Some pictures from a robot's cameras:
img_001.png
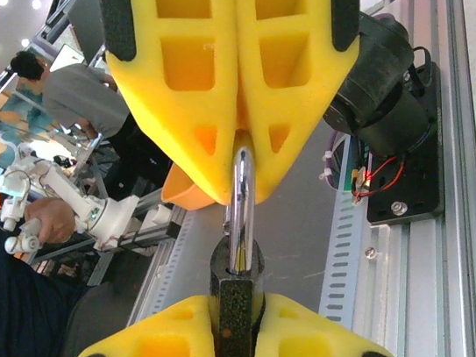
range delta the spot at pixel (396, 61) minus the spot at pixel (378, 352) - 21.8cm.
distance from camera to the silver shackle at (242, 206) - 7.2cm.
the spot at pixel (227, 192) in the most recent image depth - 7.3cm.
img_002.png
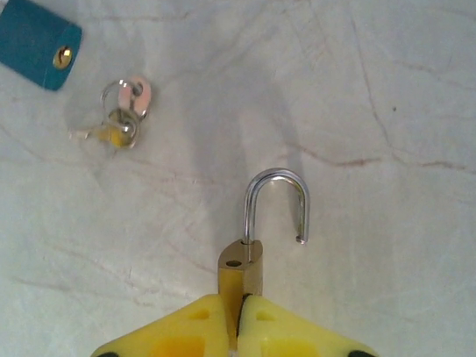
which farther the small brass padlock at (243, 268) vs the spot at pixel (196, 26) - The spot at pixel (196, 26).
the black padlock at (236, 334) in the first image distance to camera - 6.9cm.
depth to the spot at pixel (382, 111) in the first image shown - 32.2cm.
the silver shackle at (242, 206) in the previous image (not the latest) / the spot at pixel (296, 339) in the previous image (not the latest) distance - 2.9cm.
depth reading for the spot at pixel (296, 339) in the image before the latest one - 6.8cm.
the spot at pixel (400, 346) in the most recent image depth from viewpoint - 10.7cm.
